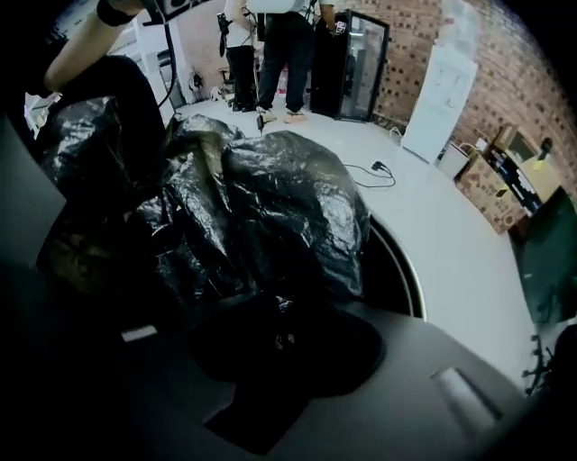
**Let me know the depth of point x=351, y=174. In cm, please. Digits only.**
59.3

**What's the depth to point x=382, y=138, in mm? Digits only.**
889

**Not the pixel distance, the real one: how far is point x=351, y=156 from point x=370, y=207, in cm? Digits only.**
38.8

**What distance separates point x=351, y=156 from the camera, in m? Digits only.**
0.688

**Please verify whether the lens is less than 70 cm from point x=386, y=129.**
no

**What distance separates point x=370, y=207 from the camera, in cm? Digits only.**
48.4

